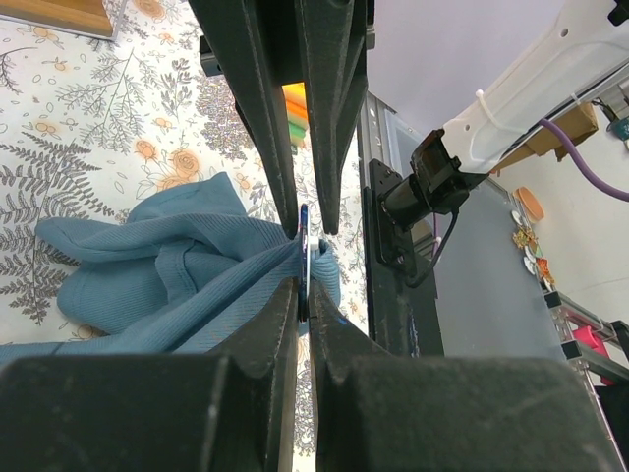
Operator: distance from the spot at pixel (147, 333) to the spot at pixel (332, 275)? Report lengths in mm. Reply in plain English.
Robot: Between the spot at pixel (147, 333) and the spot at pixel (332, 275), the distance is 133 mm.
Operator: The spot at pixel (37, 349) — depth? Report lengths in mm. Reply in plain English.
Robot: Looking through the camera, the spot at pixel (37, 349) is about 238 mm away.
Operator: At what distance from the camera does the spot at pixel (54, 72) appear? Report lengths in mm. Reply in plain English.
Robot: The spot at pixel (54, 72) lies at roughly 348 mm from the camera.
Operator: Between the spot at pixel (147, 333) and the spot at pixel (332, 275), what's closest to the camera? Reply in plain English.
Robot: Weighing the spot at pixel (147, 333) against the spot at pixel (332, 275) for camera distance, the nearer is the spot at pixel (332, 275).
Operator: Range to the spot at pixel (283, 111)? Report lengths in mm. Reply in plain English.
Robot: From the viewpoint of this photo, the spot at pixel (283, 111) is 154 mm away.
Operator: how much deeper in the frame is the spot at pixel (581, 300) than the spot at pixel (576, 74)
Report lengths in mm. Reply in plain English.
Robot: How much farther the spot at pixel (581, 300) is than the spot at pixel (576, 74) from the camera: 1658 mm.
